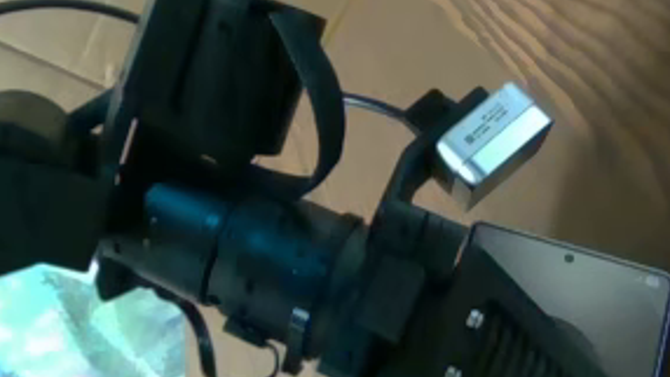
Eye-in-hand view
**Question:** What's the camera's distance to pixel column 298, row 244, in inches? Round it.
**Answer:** 11

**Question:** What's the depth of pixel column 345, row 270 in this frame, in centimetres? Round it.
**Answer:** 28

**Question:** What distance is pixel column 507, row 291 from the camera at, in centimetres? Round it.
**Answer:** 28

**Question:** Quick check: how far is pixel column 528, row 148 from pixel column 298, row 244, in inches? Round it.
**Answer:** 4

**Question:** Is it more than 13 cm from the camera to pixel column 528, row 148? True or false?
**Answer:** true

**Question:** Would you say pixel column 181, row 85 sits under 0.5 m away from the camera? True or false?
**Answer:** true

